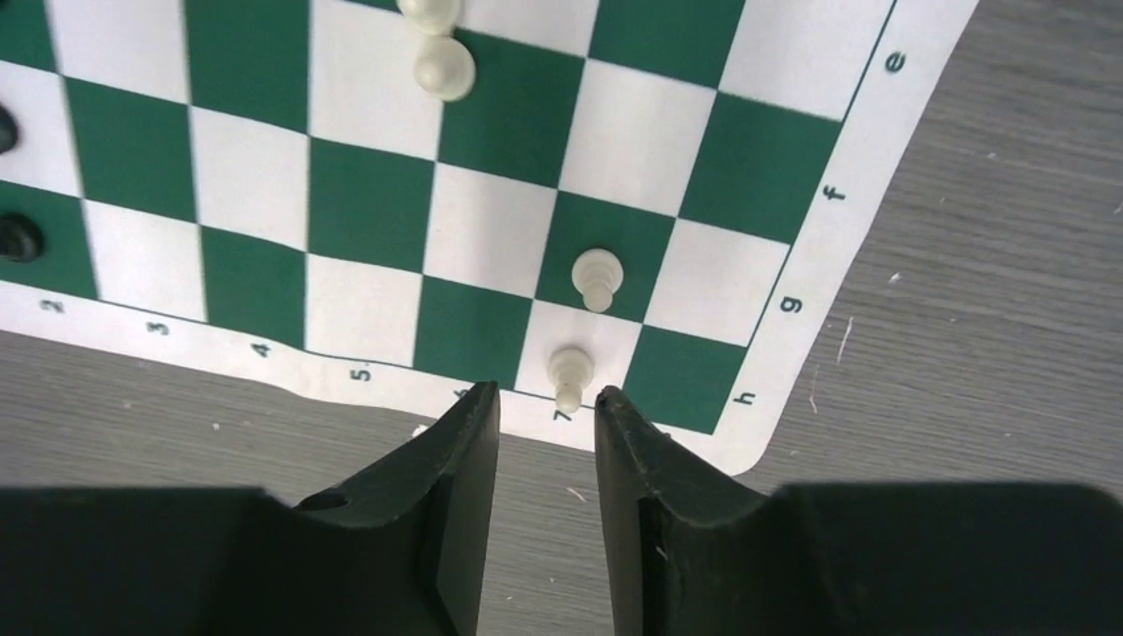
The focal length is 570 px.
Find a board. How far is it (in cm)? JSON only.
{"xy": [317, 228], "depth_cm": 18.1}
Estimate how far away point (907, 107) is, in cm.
15.6
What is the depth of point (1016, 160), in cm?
16.2
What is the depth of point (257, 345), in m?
0.203
